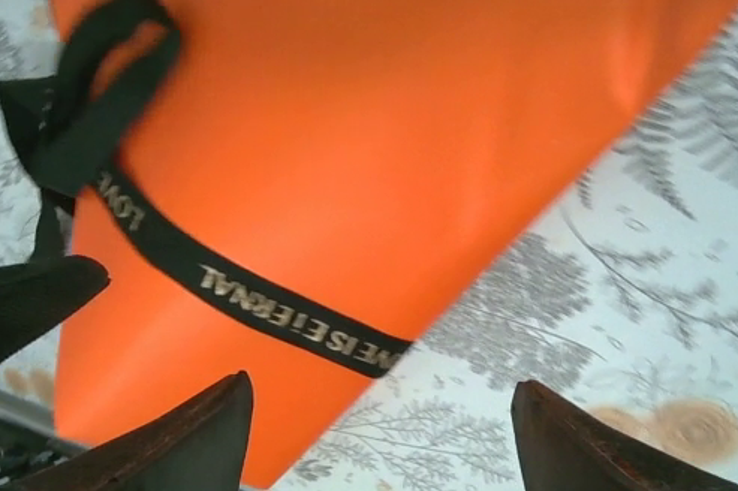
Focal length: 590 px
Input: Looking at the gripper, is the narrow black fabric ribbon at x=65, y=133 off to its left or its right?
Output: left
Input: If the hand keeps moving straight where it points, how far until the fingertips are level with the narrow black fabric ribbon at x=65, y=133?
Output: 6.4 inches
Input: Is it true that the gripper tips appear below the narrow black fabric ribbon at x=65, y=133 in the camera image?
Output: yes
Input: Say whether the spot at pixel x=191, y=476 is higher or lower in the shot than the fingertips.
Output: lower
